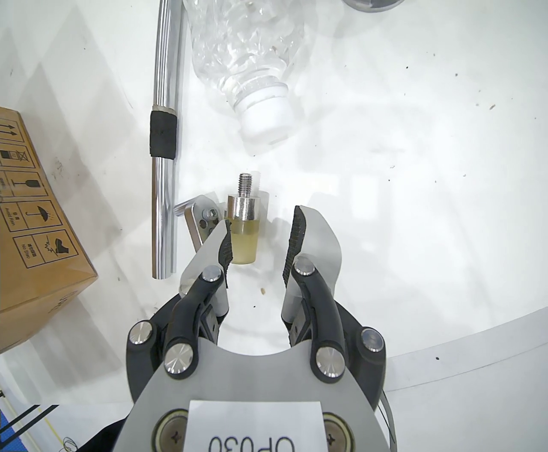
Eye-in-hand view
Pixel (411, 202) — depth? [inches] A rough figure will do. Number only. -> 5
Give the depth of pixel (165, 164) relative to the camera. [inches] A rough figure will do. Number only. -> 6
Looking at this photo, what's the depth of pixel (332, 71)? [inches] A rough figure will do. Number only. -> 5
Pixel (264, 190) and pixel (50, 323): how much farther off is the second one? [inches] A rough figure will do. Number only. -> 5
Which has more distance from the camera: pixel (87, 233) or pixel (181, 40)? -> pixel (87, 233)
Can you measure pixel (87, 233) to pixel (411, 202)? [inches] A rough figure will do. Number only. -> 12
